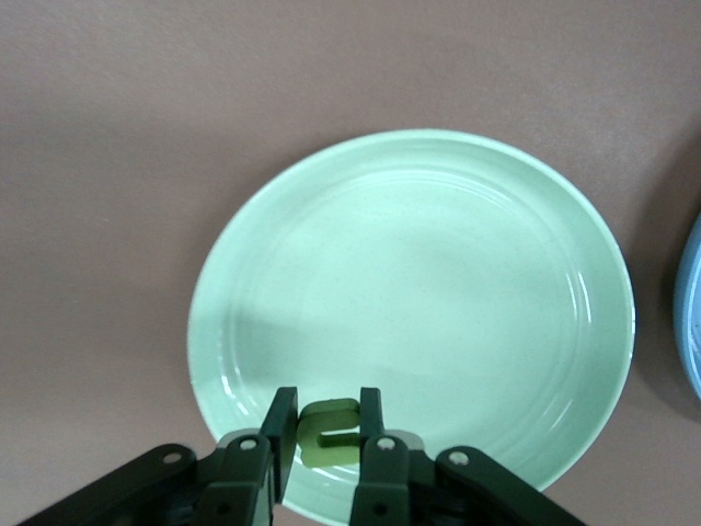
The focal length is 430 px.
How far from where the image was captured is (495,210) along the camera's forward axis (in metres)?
0.191

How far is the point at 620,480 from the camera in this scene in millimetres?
245

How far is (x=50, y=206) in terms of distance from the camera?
192 mm

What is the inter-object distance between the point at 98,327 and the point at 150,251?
4.9 cm

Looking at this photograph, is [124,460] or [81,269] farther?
[124,460]

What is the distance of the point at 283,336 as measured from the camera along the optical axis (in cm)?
20.8

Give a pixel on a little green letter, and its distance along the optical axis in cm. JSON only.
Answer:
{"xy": [328, 432], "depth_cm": 14.8}

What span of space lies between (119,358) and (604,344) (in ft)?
0.777

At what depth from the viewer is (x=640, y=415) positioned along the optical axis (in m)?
0.233

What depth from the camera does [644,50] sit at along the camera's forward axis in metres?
0.181

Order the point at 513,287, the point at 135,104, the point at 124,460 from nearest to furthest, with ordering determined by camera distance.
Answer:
the point at 135,104 → the point at 513,287 → the point at 124,460

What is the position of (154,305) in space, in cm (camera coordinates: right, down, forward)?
(-9.7, 1.8, 20.7)

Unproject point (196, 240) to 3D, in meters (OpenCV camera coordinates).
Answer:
(-0.074, -0.013, 0.199)

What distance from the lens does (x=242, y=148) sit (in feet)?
0.616

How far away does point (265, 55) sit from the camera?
17.7 cm

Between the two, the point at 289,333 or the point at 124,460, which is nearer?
the point at 289,333

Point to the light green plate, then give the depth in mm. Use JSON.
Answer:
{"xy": [439, 286], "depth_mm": 203}

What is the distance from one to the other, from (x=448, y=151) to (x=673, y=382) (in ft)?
0.598

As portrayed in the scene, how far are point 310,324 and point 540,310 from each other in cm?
11.3
